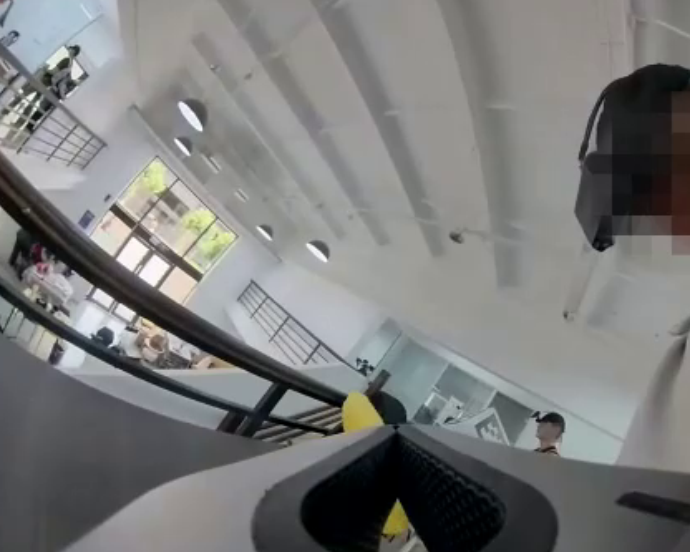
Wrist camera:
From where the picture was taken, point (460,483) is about 57 mm away.
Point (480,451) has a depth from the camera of 67 mm.
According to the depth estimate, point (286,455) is 78 mm from the camera.
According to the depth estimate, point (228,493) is 55 mm from the camera.
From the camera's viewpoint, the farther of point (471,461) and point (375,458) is point (375,458).
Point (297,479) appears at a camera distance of 62 mm.
